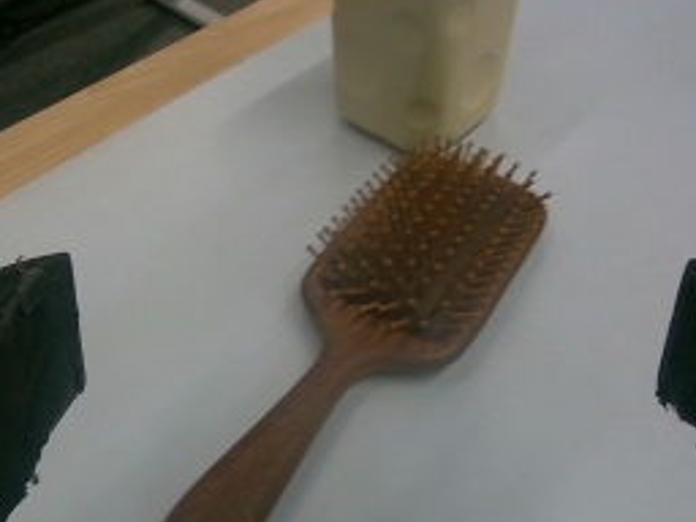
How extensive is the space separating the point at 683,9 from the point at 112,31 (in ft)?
5.503

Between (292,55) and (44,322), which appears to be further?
(292,55)

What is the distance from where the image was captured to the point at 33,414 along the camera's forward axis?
0.072 metres

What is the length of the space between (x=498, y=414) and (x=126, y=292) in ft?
0.607

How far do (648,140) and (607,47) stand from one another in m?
0.104

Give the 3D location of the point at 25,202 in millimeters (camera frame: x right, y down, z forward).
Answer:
(-190, -34, 336)

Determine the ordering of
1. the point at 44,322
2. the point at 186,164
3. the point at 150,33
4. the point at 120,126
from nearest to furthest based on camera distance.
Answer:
the point at 44,322 → the point at 186,164 → the point at 120,126 → the point at 150,33

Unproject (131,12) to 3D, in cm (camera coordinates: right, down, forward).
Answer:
(-67.8, -78.0, 180.3)

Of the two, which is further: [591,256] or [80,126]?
[80,126]

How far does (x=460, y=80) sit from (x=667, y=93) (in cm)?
16.3

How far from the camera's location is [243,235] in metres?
0.316

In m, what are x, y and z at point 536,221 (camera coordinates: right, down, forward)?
(0.093, -0.020, 0.297)

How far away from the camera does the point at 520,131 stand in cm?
36.8

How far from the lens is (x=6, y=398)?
6.7 centimetres

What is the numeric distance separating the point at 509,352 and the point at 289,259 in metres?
0.116

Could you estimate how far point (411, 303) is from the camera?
253 mm

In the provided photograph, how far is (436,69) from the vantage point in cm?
30.6

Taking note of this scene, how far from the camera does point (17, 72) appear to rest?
1.600 meters

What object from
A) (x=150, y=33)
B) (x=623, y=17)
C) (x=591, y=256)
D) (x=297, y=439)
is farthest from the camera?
(x=150, y=33)

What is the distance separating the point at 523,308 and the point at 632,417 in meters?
0.064

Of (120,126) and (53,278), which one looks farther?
(120,126)

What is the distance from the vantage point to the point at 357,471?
0.232 metres

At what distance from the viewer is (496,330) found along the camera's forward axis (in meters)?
0.275
